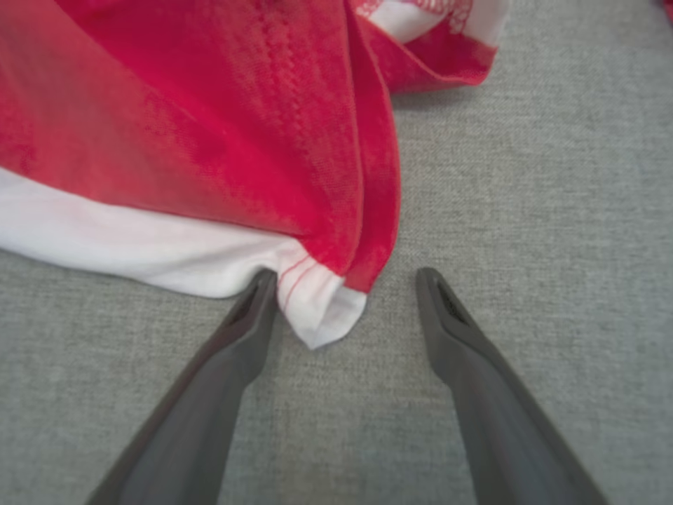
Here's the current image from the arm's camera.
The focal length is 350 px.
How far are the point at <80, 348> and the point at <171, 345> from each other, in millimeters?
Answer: approximately 27mm
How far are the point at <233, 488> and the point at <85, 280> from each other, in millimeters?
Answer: approximately 71mm
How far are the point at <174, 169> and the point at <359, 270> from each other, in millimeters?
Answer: approximately 54mm
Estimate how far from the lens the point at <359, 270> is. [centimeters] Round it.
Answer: approximately 9cm
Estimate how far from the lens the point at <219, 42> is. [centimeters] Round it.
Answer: approximately 7cm
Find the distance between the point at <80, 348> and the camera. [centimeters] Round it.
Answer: approximately 9cm
